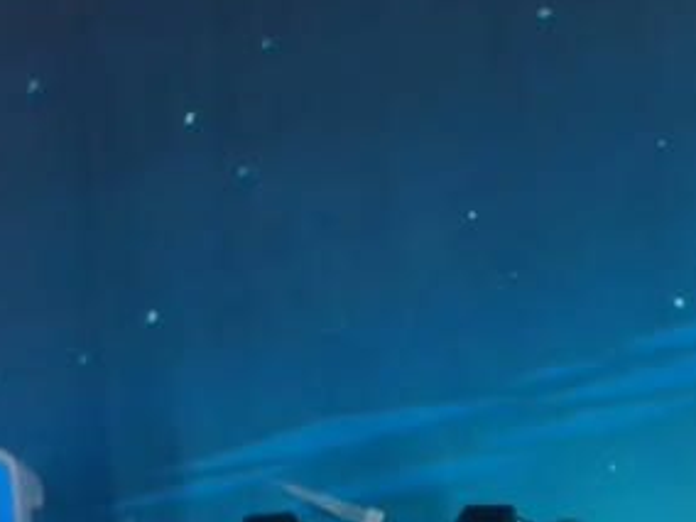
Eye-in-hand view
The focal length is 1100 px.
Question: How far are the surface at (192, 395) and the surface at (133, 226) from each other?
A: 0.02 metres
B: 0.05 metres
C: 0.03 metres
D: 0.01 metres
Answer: B

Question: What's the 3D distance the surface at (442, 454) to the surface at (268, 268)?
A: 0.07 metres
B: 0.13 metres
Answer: A

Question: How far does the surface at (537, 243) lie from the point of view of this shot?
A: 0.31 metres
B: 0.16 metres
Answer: A

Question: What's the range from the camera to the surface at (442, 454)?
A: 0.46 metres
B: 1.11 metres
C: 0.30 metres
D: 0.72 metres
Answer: C

